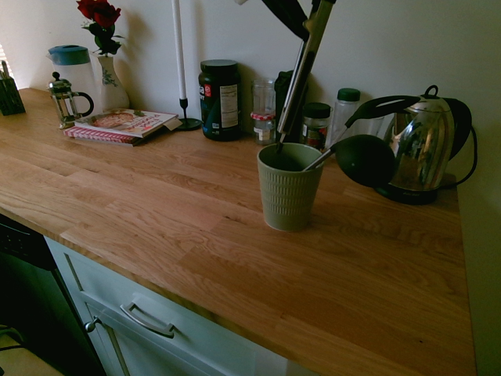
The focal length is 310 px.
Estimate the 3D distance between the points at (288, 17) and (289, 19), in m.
0.005
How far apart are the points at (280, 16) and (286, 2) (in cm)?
3.1
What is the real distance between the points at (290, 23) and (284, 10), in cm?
2.6
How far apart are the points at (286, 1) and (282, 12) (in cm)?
1.8
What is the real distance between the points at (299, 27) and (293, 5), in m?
0.032
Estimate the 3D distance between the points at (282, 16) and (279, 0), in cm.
3.0
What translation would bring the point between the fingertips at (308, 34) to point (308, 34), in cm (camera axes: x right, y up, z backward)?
0.0, -0.3, 0.8
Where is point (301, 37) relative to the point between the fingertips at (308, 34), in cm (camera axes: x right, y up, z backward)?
-1.0, -0.6, 0.2
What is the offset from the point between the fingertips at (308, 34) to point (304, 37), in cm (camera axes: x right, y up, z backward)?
-0.7, -0.8, 0.7
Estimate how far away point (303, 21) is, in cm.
46.6
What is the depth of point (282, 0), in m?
0.440
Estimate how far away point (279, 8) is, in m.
0.453
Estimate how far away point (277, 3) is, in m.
0.446
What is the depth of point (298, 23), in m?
0.464
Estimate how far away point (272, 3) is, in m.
0.457
